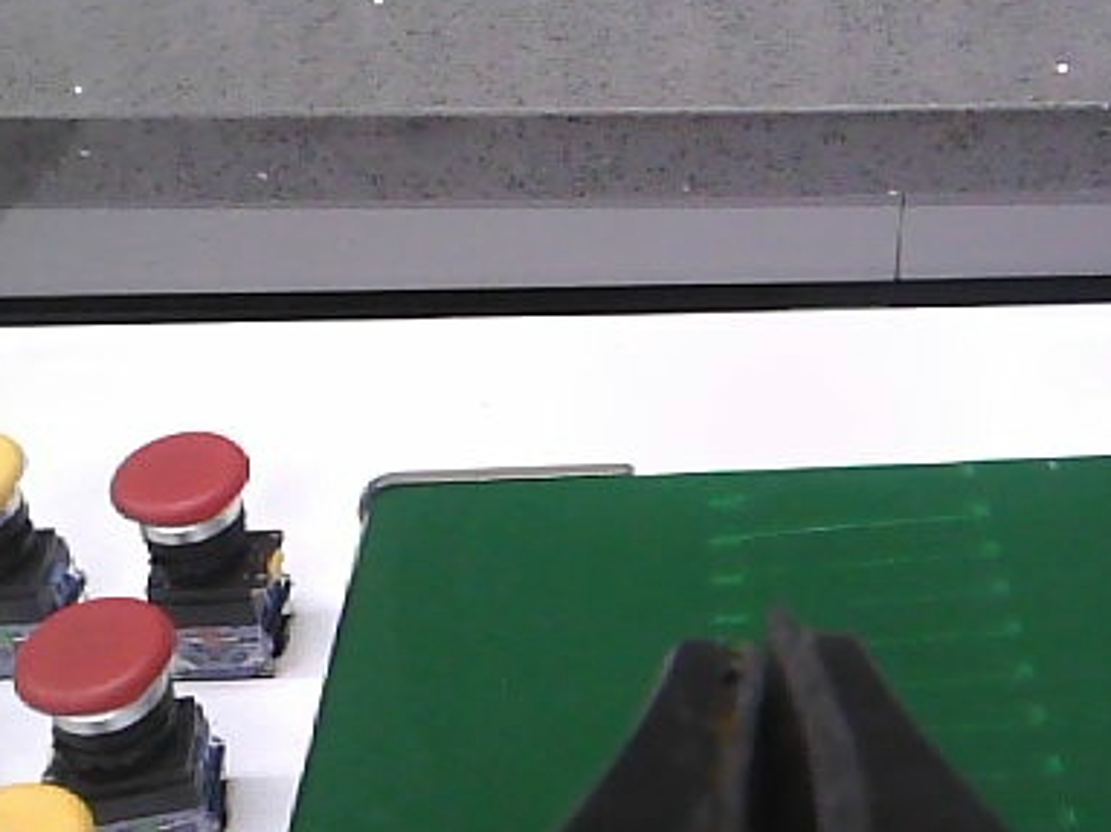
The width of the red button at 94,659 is 3.7 centimetres.
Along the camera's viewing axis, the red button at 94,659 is 35.5 centimetres out.
